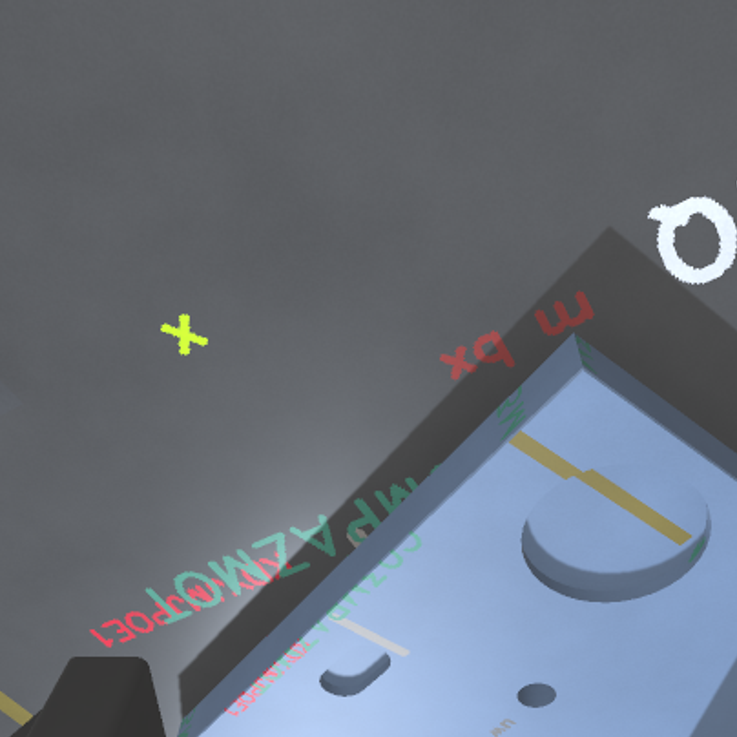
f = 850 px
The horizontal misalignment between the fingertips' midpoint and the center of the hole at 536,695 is 15 centimetres.
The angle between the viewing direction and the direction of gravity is 32°.
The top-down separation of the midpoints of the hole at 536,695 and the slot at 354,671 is 6 centimetres.
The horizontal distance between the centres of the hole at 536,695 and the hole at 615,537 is 7 centimetres.
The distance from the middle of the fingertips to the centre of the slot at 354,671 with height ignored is 14 centimetres.
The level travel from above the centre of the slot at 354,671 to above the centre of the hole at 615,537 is 9 centimetres.
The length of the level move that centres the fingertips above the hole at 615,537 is 10 centimetres.
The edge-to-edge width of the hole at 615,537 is 5 centimetres.
